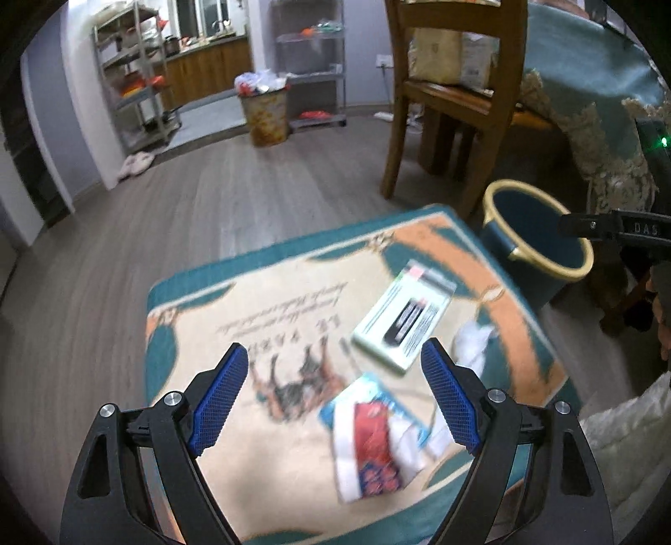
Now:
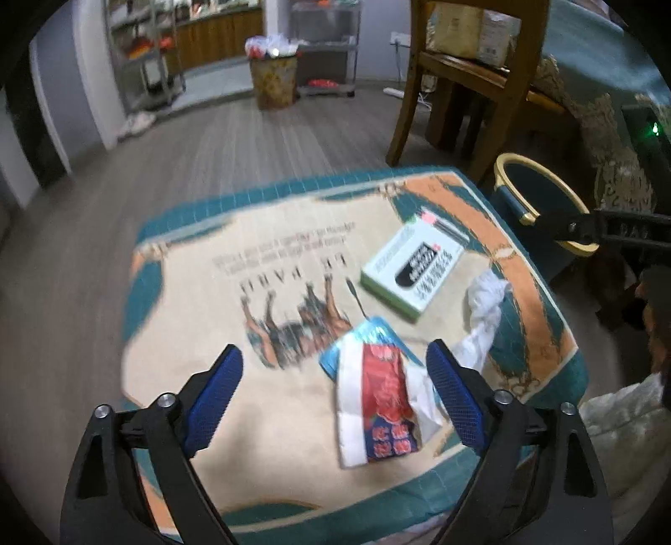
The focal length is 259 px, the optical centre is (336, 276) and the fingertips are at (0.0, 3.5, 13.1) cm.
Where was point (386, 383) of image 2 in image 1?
[374, 434]
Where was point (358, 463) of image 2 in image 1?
[353, 499]
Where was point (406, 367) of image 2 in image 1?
[390, 421]
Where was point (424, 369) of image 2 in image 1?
[407, 419]
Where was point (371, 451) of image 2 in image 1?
[364, 489]
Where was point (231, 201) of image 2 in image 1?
[231, 266]
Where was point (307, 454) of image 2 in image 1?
[311, 491]
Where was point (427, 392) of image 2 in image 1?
[411, 441]
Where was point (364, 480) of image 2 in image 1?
[359, 512]
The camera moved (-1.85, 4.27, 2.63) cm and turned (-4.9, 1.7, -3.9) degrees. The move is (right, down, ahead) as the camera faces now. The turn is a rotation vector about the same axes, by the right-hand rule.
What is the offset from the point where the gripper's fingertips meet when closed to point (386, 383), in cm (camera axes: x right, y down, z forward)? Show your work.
Same point in image 1: (374, 434)
Lens distortion: significant, but it mostly cancels in the depth
Without the rotation = (374, 434) rotated by (4.9, -1.7, 3.9) degrees = (355, 406)
Disparity in x = 355 − 386 = -31 px
Pixels from centre = 355 − 336 = 19 px
Depth = (focal length × move right − pixels from centre × move ahead) ÷ disparity = (259 × (-1.85) − 19 × 2.63) ÷ (-31) = (-479.15 − 49.97) ÷ (-31) = -529.12 ÷ (-31) = 17.1 cm
Right of the camera ≈ 3.5 cm
Down from the camera ≈ 7.6 cm
From the fingertips = (right, down, depth) − fingertips = (3.5, 7.6, 17.1) − (0.0, 3.5, 13.1) = (3.5, 4.1, 4.0) cm
Would the fingertips close on that exact spot? no
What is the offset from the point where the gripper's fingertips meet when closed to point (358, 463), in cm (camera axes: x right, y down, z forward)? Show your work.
Same point in image 1: (353, 499)
Lens distortion: too large to triangulate
Depth ≈ 14.9 cm
Right of the camera ≈ 1.6 cm
Down from the camera ≈ 13.3 cm
From the fingertips = (right, down, depth) − fingertips = (1.6, 13.3, 14.9) − (0.0, 3.5, 13.1) = (1.6, 9.8, 1.8) cm
Would the fingertips close on that exact spot? no
